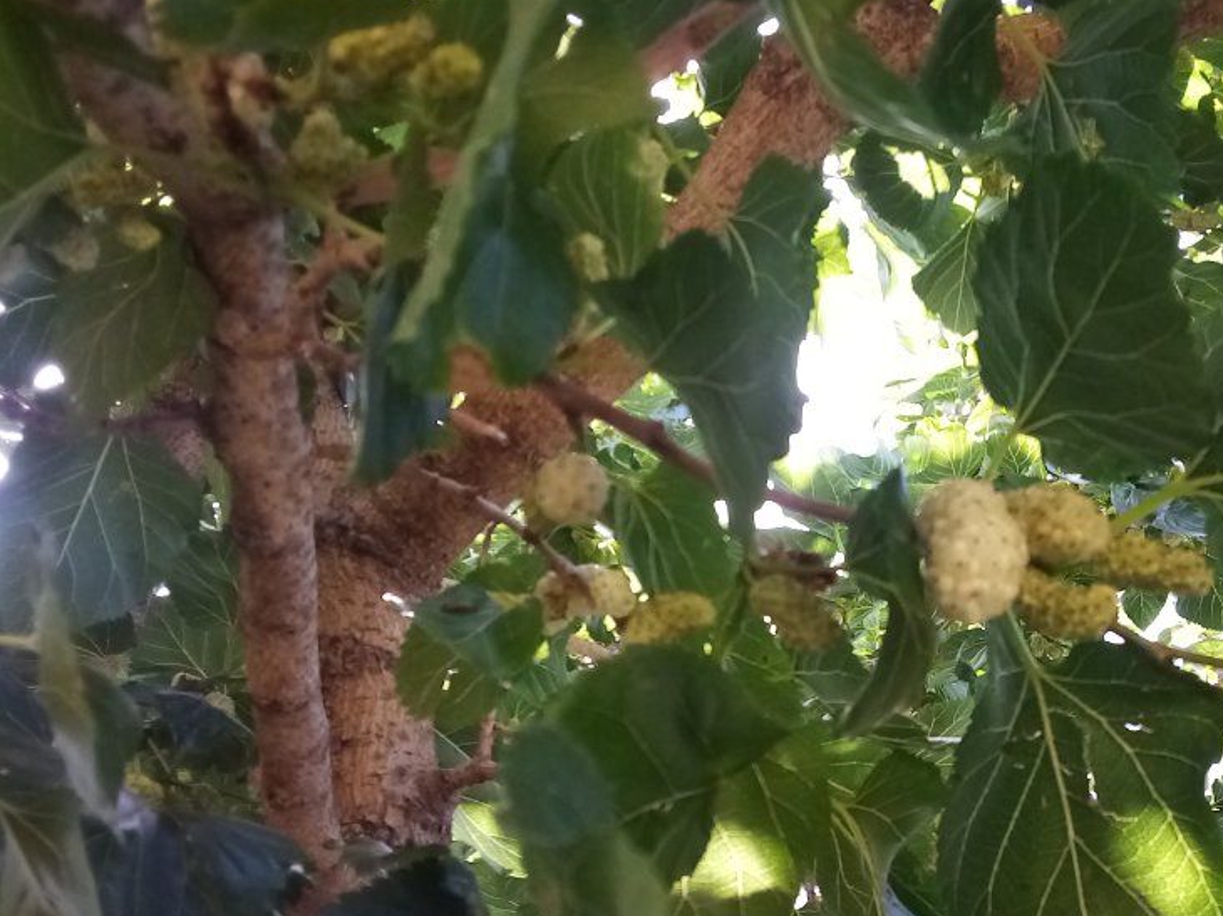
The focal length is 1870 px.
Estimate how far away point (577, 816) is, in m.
0.237
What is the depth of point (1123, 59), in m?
0.369
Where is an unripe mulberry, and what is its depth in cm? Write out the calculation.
Pixel: (970, 550)
Edge pixels: (955, 481), (985, 620)
Size in pixels = sqrt((985 - 955)^2 + (620 - 481)^2) = 142 px
Actual size: about 2.1 cm
Depth = focal length * actual size / size in pixels = 1870 * 2.1 / 142 = 27.7 cm
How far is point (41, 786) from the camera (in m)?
0.287
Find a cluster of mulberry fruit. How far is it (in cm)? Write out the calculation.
Pixel: (1042, 556)
Edge pixels: (920, 533), (1208, 581)
Size in pixels = sqrt((1208 - 920)^2 + (581 - 533)^2) = 292 px
Actual size: about 4.5 cm
Depth = focal length * actual size / size in pixels = 1870 * 4.5 / 292 = 28.8 cm
